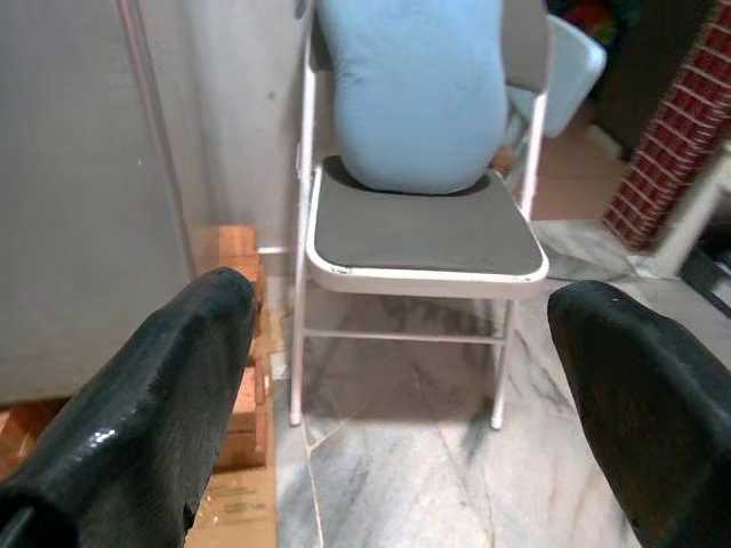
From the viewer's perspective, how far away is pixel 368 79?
2.486 feet

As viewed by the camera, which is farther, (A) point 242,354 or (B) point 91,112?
(B) point 91,112

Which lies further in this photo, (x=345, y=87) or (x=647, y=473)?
(x=345, y=87)

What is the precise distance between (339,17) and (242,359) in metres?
0.758

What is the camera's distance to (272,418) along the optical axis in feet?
3.054

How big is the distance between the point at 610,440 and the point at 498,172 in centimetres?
90.2

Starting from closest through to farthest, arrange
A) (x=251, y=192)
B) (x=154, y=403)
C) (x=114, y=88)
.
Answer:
(x=154, y=403) → (x=114, y=88) → (x=251, y=192)

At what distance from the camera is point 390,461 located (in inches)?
35.03

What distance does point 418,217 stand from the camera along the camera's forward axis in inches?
31.16

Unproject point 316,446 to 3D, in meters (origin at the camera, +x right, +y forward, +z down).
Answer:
(-0.090, 0.898, 0.353)

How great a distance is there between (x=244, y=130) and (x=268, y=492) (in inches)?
27.94

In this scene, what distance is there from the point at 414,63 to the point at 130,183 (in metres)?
0.483

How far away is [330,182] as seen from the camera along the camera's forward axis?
0.855m

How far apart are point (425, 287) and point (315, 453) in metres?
0.426

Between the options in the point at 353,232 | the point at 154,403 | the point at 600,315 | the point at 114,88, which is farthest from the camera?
the point at 353,232

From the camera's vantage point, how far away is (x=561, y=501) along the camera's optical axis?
34.12 inches

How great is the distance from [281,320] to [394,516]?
1.662ft

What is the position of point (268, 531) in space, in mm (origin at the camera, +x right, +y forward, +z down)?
(-161, 782, 453)

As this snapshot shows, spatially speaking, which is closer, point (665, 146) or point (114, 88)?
point (114, 88)

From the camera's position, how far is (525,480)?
890 mm

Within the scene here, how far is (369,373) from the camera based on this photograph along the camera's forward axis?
1030mm

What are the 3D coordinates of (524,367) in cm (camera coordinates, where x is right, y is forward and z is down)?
(38.4, 109.1, 23.9)

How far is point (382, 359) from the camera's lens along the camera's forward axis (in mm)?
1065
